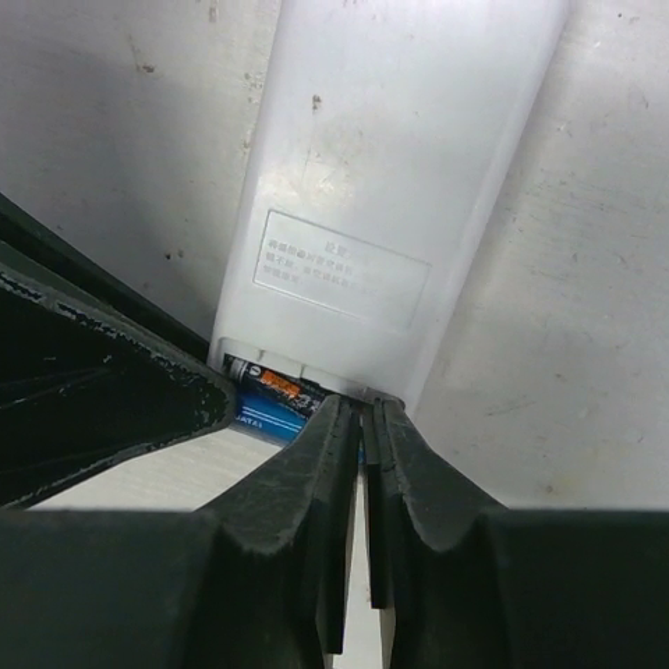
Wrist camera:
To drag a cursor across this photo from the remote to the blue battery located at x=269, y=409, which way would you move the mouse, right or left?
Options: right | left
=> left
With the origin at the remote and x increasing to the left in the image, is the blue battery located at x=269, y=409's x coordinate positive or negative?
Options: positive | negative
=> positive
